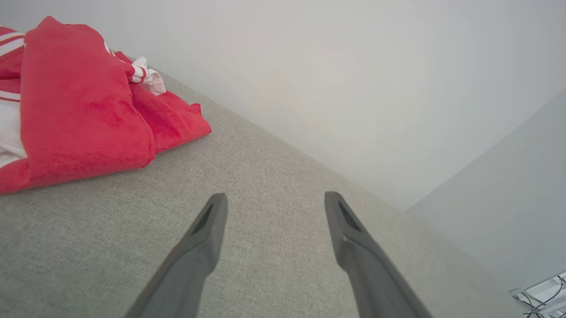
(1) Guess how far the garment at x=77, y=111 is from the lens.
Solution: 7.1 inches
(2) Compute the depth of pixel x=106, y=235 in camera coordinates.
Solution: 6.7 inches
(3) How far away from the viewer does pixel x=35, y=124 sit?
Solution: 6.1 inches
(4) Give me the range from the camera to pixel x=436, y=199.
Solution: 30.6 inches
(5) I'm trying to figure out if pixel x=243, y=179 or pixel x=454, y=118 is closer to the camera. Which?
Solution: pixel x=243, y=179
